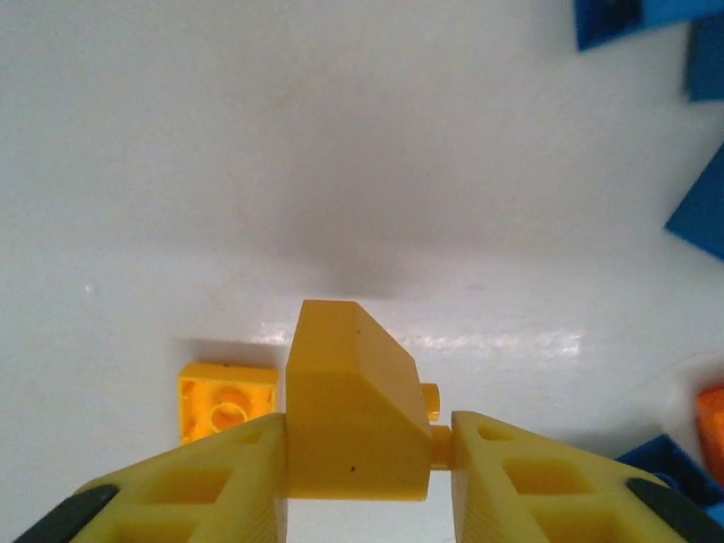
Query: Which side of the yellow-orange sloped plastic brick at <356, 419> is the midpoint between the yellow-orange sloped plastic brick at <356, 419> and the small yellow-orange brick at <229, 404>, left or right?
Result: left
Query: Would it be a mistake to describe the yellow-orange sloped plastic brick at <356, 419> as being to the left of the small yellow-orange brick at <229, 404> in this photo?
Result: yes
